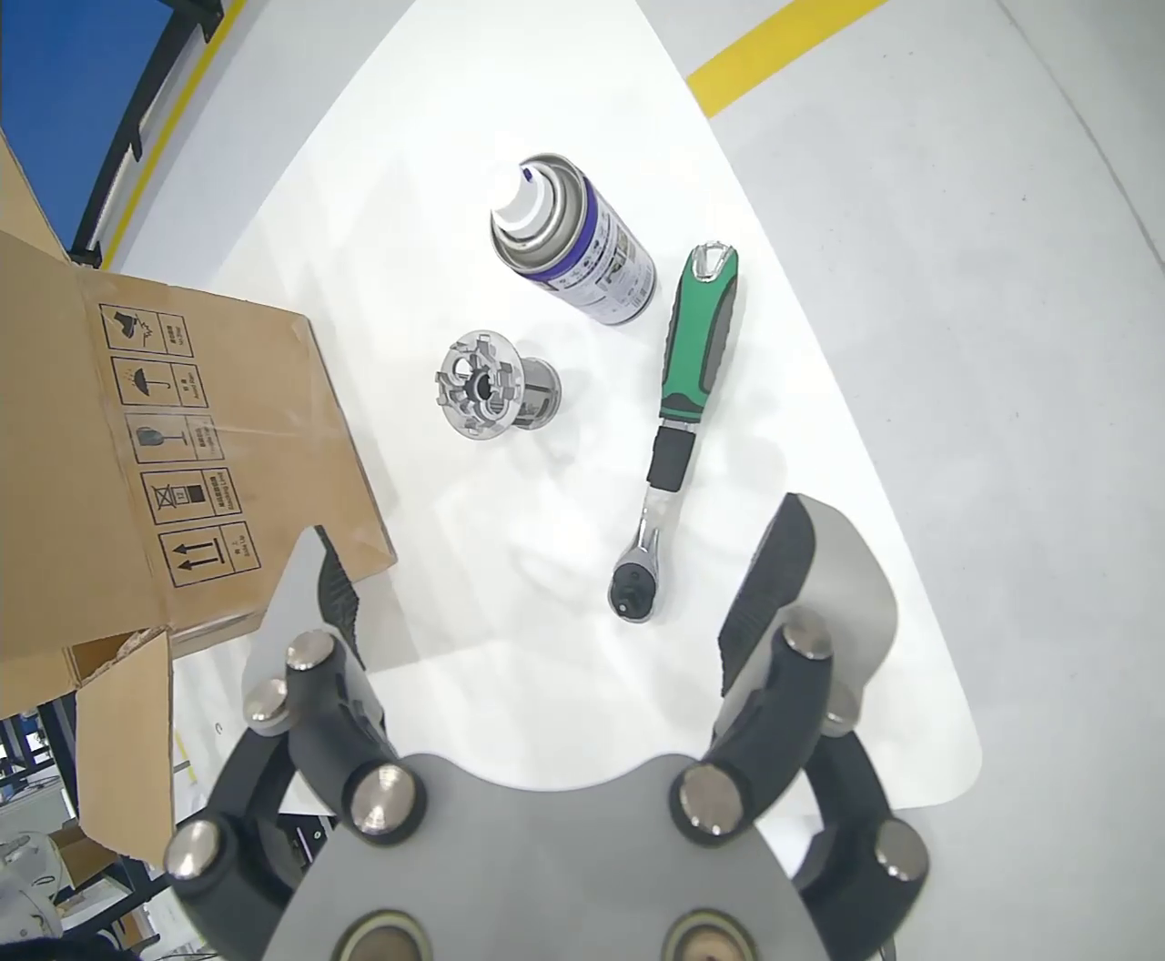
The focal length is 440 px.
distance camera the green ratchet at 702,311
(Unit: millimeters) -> approx. 214 mm
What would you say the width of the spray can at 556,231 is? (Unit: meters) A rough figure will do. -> approx. 0.05 m
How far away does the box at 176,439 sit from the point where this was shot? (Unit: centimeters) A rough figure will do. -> approx. 26 cm
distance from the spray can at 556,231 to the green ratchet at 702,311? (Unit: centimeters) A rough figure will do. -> approx. 9 cm
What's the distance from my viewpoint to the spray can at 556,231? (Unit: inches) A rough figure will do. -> approx. 6 in
